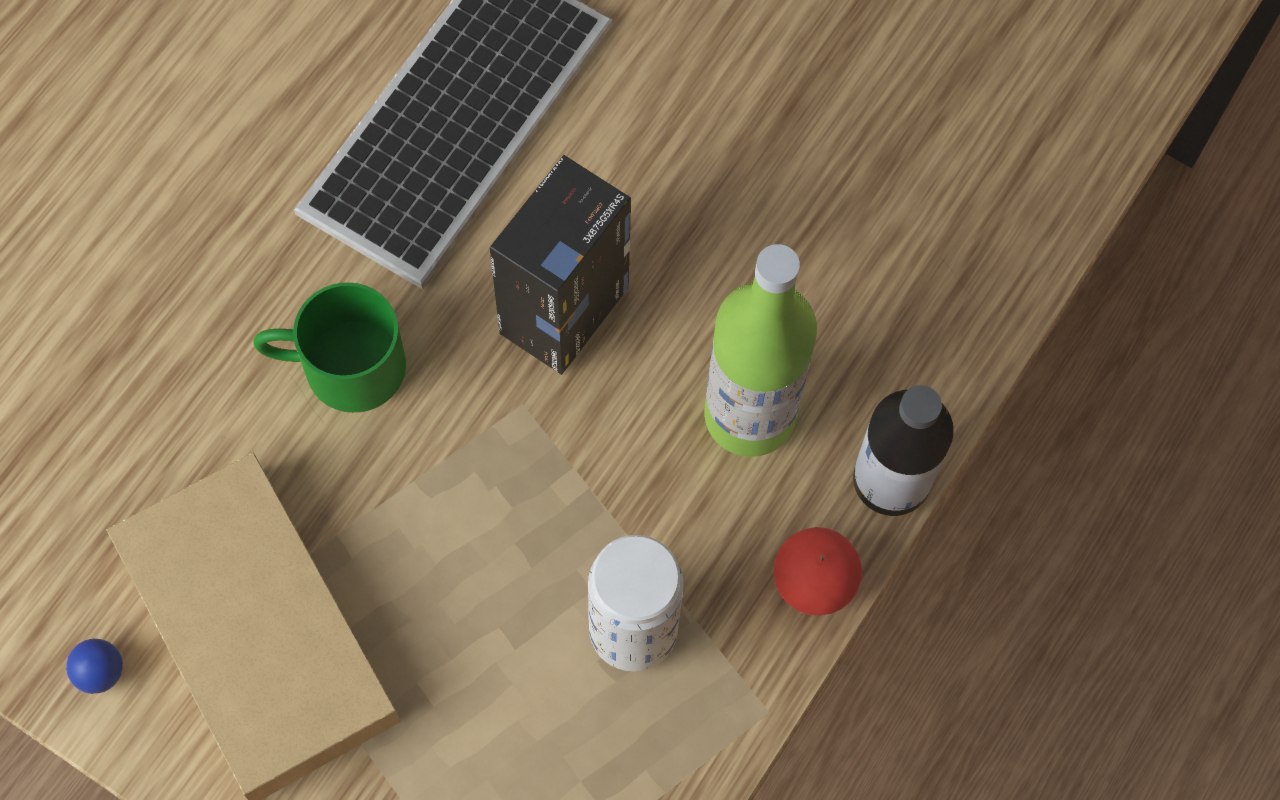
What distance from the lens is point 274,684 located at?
1654 millimetres

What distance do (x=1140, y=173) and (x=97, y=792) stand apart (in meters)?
1.310

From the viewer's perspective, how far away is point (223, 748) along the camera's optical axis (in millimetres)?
1636

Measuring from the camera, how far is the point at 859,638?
2.453 metres

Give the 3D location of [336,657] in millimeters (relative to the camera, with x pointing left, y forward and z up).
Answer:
(234, 1662, -198)

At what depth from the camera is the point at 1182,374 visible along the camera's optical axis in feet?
8.443

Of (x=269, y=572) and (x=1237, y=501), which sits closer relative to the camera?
(x=269, y=572)

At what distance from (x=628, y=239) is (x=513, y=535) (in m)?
0.256

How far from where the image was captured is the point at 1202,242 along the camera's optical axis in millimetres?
2635

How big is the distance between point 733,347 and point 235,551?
1.405ft

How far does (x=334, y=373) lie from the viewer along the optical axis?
1.787 meters

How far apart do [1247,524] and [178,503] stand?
1.341 meters

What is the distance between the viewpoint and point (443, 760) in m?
1.679

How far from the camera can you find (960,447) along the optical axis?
1.777m

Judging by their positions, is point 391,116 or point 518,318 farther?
point 391,116

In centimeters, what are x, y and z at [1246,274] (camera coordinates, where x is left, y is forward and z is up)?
(-73.6, 262.1, 15.2)

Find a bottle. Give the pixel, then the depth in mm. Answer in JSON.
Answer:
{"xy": [903, 451], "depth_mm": 1632}

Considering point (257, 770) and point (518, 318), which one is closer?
point (257, 770)
